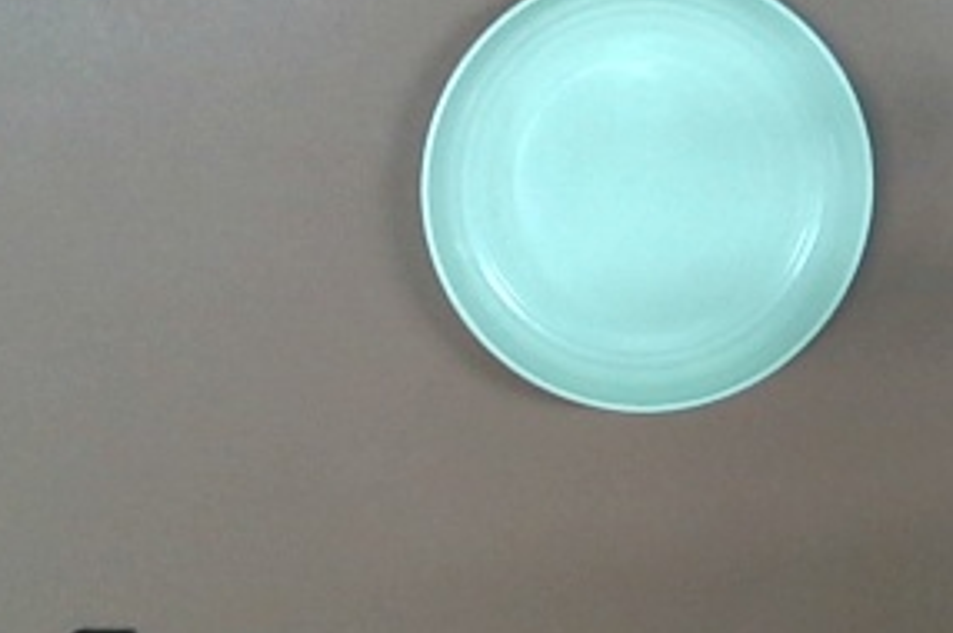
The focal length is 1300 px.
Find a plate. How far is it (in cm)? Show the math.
Position in the image: (648, 161)
Endpoints: (487, 347), (807, 26)
Apparent span = sqrt((807 - 487)^2 + (347 - 26)^2) = 453 px
Real span: about 18.7 cm
Distance = focal length * real span / apparent span = 1300 * 18.7 / 453 = 53.7 cm
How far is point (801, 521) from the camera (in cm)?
57.2
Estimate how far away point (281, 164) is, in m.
0.547
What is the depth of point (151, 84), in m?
0.540
